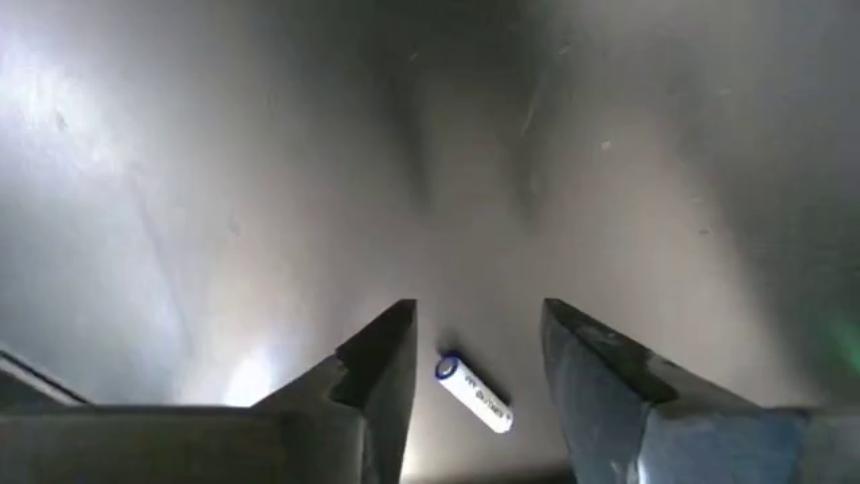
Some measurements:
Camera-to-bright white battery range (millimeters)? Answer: 161mm, roughly.
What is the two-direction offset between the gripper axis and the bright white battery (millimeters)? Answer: Shift 3mm left and 46mm down.
